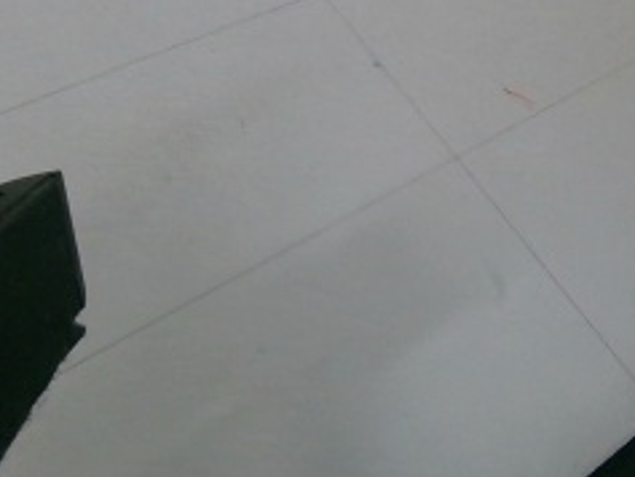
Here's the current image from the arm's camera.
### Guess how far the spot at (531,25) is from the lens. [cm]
24.7 cm

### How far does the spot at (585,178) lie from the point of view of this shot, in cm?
21.6 cm

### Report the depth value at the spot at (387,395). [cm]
17.4 cm

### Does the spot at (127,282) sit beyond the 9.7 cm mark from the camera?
Yes

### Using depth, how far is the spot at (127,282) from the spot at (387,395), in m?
0.087 m

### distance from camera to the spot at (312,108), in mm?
217 mm

